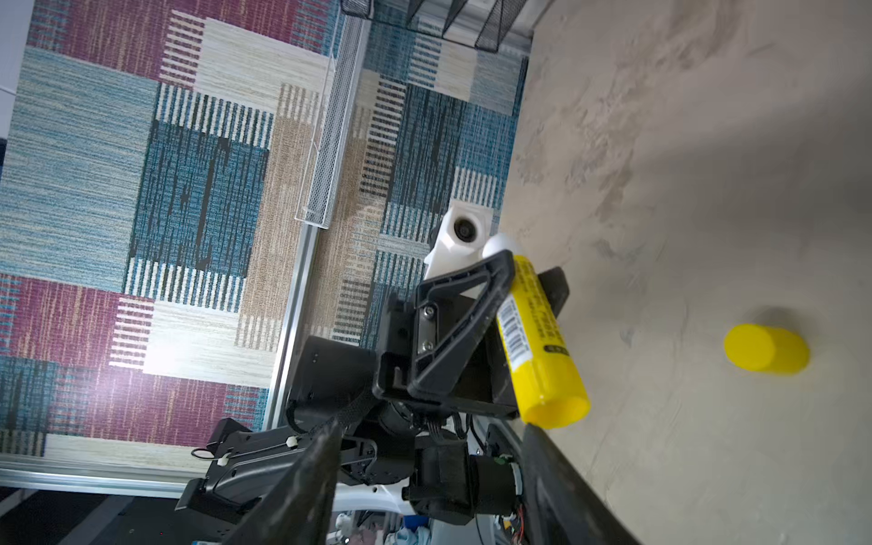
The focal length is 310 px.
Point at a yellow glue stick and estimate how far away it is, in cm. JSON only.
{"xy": [546, 381], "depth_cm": 11.0}
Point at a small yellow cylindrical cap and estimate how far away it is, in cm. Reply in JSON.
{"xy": [767, 349], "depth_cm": 16.6}
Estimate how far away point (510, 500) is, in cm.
38.5
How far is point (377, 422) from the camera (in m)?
0.259
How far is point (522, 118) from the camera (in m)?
0.618
